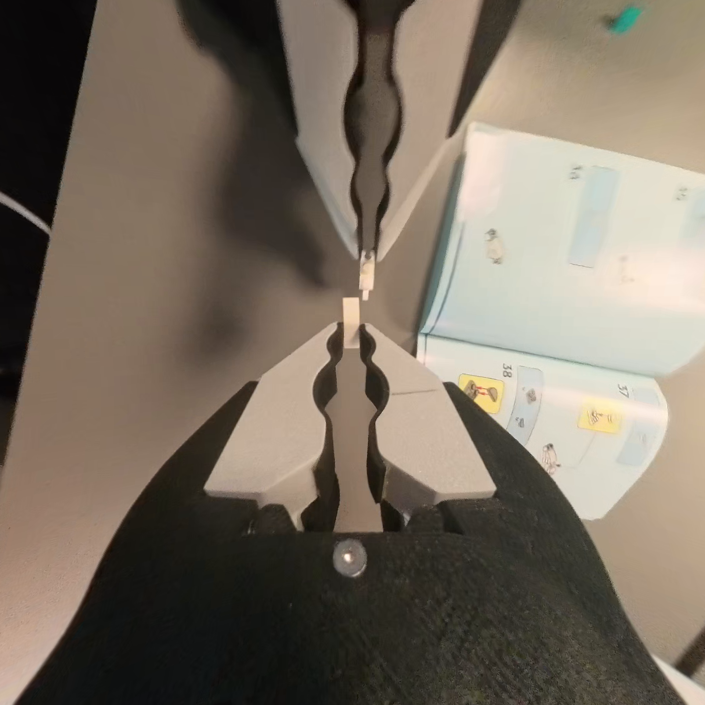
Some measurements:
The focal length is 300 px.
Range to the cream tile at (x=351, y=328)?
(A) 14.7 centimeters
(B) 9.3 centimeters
(A)
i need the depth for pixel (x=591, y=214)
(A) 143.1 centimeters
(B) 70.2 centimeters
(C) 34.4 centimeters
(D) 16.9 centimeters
(D)
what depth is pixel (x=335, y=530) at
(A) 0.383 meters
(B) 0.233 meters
(B)
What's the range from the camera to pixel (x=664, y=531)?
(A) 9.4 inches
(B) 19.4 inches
(A)
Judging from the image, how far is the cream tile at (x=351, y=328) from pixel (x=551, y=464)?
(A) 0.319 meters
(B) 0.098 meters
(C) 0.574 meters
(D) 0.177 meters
(D)
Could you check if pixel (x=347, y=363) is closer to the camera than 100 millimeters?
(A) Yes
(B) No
(B)
